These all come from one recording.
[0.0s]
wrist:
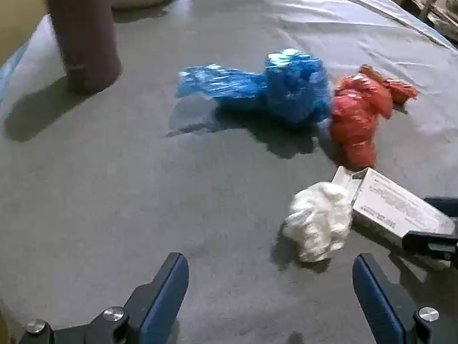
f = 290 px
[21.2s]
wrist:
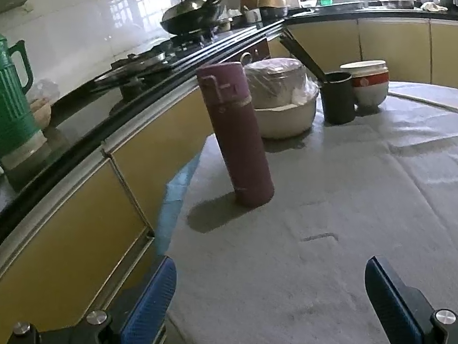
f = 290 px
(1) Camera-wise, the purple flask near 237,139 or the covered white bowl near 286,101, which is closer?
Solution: The purple flask
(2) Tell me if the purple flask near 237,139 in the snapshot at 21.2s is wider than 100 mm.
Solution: No
